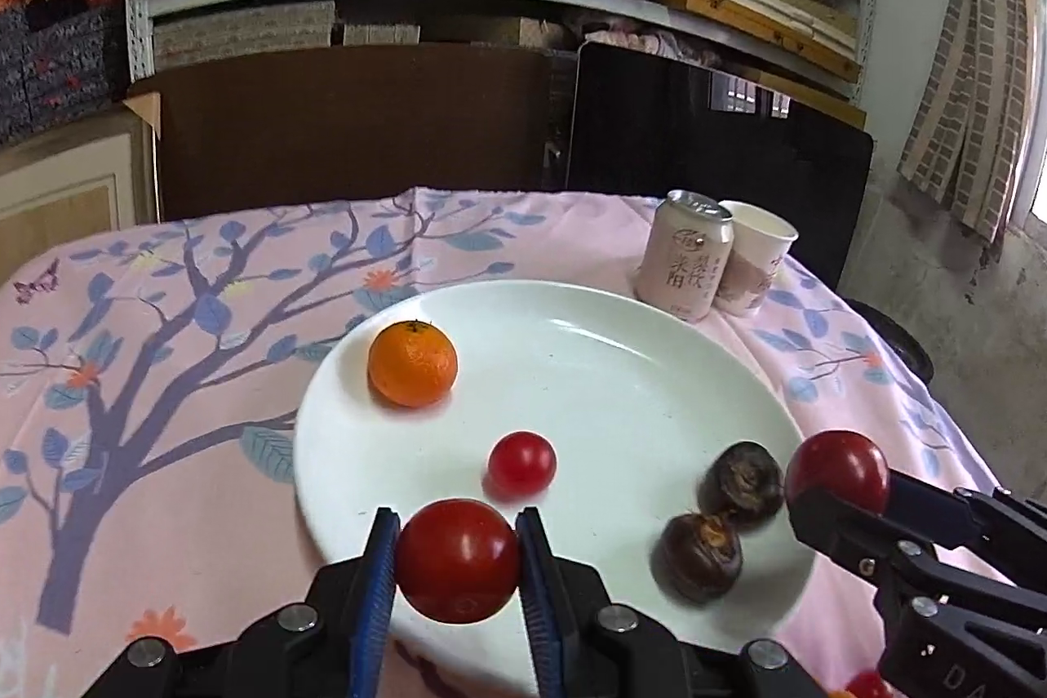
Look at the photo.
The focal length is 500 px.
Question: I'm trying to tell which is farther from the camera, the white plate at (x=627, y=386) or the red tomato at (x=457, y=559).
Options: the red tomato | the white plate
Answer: the white plate

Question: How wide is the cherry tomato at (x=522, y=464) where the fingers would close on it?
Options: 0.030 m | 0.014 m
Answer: 0.030 m

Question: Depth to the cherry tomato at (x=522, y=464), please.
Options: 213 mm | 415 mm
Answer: 213 mm

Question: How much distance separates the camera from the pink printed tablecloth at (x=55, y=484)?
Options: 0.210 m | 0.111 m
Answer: 0.210 m

